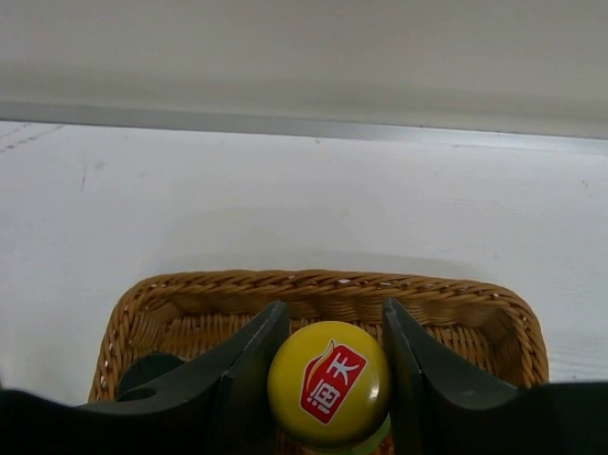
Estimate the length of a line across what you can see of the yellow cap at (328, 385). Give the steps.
Actual span ≈ 3.3 cm
Opposite edges: (328, 322), (328, 448)
Span in pixels = 448 − 322 = 126 px
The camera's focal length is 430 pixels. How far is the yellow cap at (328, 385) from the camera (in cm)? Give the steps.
Depth = focal length × actual span / span in pixels = 430 × 3.3 / 126 = 11.3 cm
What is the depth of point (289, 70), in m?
0.390
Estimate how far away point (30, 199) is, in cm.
40.8
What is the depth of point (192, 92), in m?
0.432
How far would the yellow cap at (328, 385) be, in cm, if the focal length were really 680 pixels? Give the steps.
Depth = focal length × actual span / span in pixels = 680 × 3.3 / 126 = 17.8 cm
